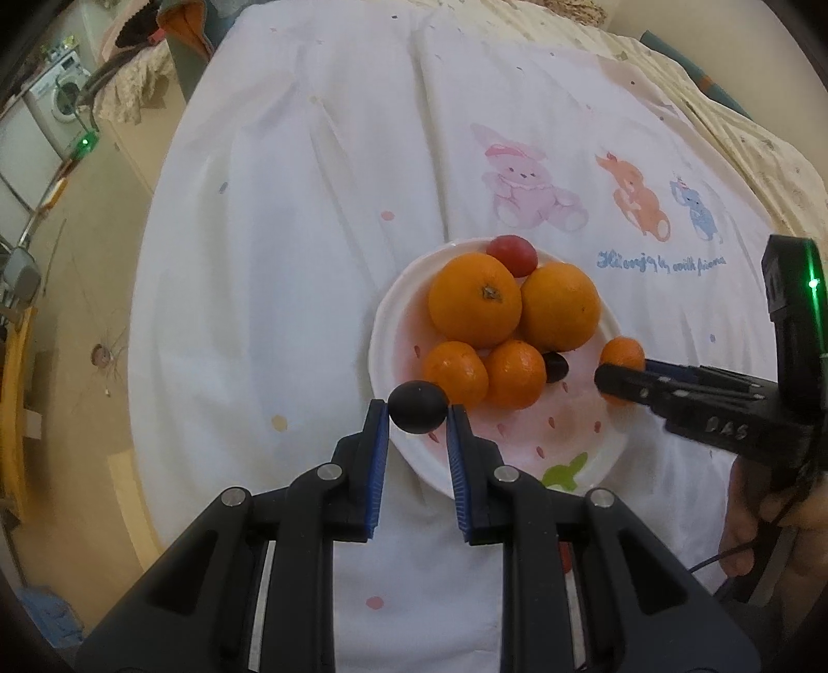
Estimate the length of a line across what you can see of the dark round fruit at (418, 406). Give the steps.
Physical size: about 2.1 cm
Endpoints: (418, 380), (418, 434)
Apparent size = 434 - 380 = 54 px
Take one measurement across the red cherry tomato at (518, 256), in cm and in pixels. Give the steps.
Physical size: about 3.6 cm
Endpoints: (495, 237), (534, 270)
Apparent size = sqrt((534 - 495)^2 + (270 - 237)^2) = 51 px
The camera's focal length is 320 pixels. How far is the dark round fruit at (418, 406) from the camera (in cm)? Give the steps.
Depth = focal length * physical size / apparent size = 320 * 2.1 / 54 = 12.4 cm
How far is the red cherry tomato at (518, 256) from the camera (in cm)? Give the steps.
Depth = focal length * physical size / apparent size = 320 * 3.6 / 51 = 22.6 cm
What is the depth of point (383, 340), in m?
0.193
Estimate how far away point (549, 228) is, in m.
0.268
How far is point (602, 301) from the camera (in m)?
0.230
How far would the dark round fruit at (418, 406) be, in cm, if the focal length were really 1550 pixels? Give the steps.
Depth = focal length * physical size / apparent size = 1550 * 2.1 / 54 = 60.3 cm
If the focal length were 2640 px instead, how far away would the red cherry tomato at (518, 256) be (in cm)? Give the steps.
Depth = focal length * physical size / apparent size = 2640 * 3.6 / 51 = 186.4 cm
